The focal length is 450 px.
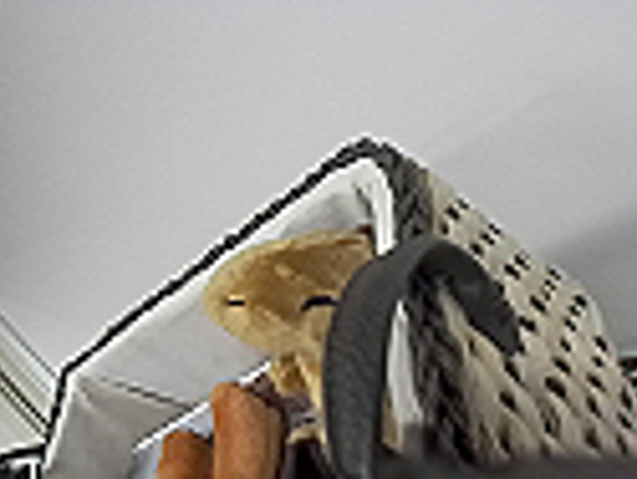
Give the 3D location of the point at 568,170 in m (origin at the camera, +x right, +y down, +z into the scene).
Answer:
(0.201, -0.056, 0.389)

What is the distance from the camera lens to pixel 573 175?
38.9 centimetres

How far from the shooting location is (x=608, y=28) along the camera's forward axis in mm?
323

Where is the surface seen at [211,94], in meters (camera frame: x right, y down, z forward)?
(-0.124, -0.169, 0.506)

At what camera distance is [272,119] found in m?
0.489

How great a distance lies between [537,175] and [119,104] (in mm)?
501

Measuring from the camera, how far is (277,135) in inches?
19.59

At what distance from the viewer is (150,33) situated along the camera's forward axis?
496mm

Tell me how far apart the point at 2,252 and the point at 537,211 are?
1.109m

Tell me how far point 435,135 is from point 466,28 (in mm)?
91

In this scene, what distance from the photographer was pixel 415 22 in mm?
373

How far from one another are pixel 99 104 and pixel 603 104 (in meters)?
0.573

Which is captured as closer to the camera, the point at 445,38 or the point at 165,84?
the point at 445,38

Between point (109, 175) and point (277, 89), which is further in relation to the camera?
point (109, 175)

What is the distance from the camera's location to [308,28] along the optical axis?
414 mm

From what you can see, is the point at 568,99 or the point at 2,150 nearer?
the point at 568,99

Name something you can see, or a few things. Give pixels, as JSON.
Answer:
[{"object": "weave", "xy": [542, 313]}]

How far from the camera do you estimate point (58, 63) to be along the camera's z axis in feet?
1.924
